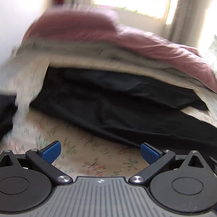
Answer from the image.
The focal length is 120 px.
1. Can you measure the spot at pixel [138, 17] to the spot at pixel [115, 121] (inches)? Roughly is fine. Leave out the unit.
95
2. Can you measure the spot at pixel [107, 80] to the spot at pixel [84, 87] (inches)? Roughly is fine. Leave out the unit.
4
3. Can you measure the spot at pixel [40, 171] to the spot at pixel [204, 123] (inches)? Roughly is fine. Leave out the unit.
26
4. What's the camera's distance to the spot at pixel [89, 21] (inches)? Roughly is fine. Leave out the unit.
26
5. Can you see whether the spot at pixel [107, 80] or the spot at pixel [115, 121] is farther from the camera?
spot at pixel [107, 80]
6. Does the spot at pixel [138, 17] or the spot at pixel [84, 87] sit farther from the camera?
spot at pixel [138, 17]
